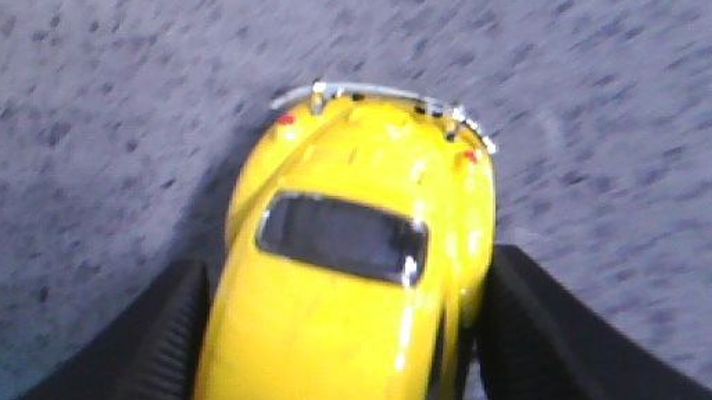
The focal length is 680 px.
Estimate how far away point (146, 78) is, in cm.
15.0
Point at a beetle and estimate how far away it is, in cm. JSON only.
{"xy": [331, 375], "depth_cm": 9.0}
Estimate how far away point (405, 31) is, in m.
0.139
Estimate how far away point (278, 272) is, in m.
0.095
